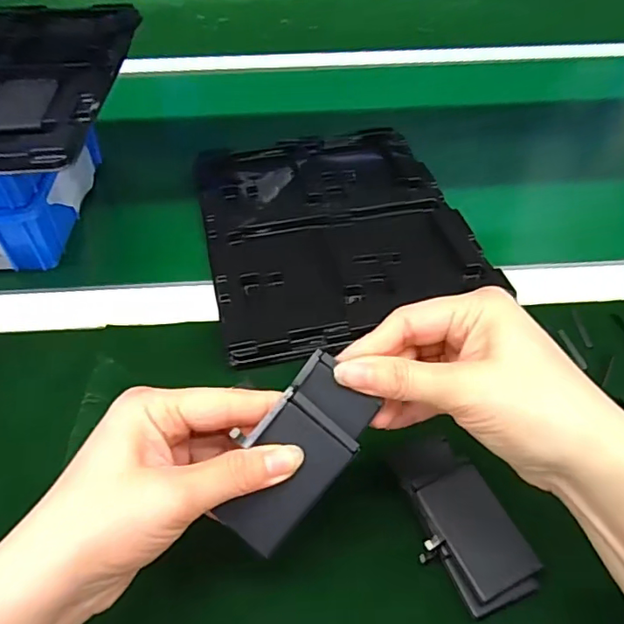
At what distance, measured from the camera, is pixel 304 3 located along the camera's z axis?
35.38 inches

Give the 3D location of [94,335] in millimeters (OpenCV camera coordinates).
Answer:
(-159, 17, 392)

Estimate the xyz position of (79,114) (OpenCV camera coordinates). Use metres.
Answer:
(-0.158, -0.134, 0.363)

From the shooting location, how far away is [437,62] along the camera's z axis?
76.4cm

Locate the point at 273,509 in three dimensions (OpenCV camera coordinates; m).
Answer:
(-0.017, 0.090, 0.243)

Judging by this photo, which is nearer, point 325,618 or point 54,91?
point 325,618

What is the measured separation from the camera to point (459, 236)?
0.45m

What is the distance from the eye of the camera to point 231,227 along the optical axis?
0.47 meters

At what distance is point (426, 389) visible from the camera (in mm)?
228

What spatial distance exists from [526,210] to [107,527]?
0.84 meters

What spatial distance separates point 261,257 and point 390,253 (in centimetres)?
10.6

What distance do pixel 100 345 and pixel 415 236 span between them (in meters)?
0.27

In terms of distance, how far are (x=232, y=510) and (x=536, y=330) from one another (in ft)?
0.52

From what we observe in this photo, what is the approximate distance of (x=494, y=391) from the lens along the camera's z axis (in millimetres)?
214

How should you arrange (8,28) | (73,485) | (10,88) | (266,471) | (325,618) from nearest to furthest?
(73,485) < (266,471) < (325,618) < (10,88) < (8,28)

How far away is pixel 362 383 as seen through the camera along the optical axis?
0.796ft

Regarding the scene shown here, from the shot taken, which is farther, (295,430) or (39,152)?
(39,152)

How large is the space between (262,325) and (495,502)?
189 millimetres

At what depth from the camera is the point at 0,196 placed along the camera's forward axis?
396 mm

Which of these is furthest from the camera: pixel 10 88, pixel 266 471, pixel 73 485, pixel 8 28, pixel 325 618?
pixel 8 28

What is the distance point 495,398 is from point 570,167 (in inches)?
28.72

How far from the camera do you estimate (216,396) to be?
244 mm

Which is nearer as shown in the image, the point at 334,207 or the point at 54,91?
the point at 54,91
